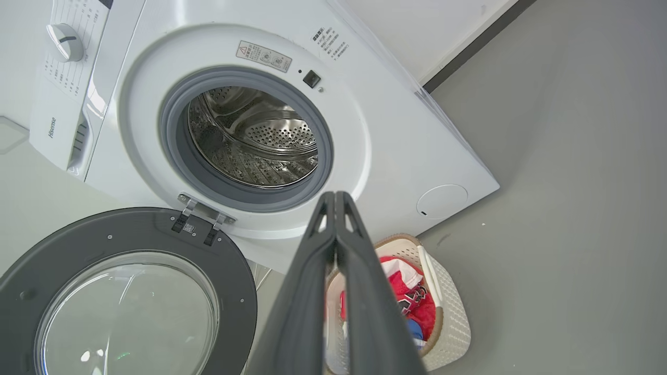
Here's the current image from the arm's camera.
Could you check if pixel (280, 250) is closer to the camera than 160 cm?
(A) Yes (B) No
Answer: A
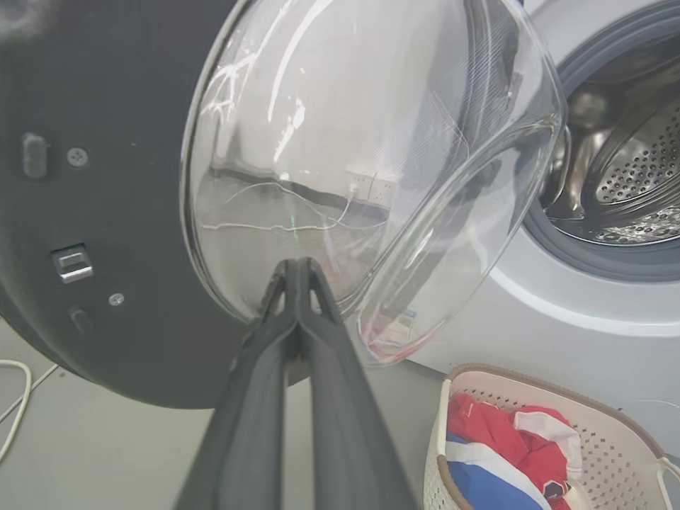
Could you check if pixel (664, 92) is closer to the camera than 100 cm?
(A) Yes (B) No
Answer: A
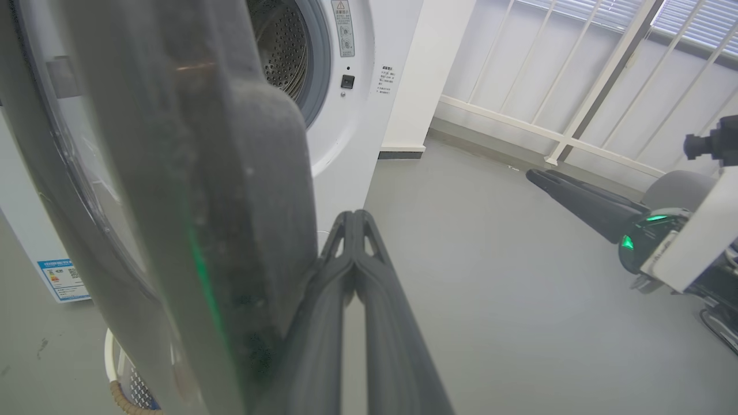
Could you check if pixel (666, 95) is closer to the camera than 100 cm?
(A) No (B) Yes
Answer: A
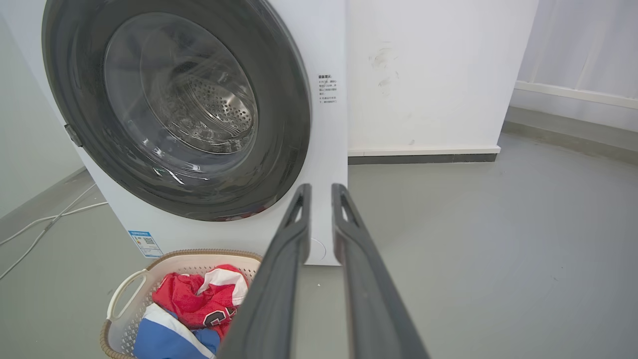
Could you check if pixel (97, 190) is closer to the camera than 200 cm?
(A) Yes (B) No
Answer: A
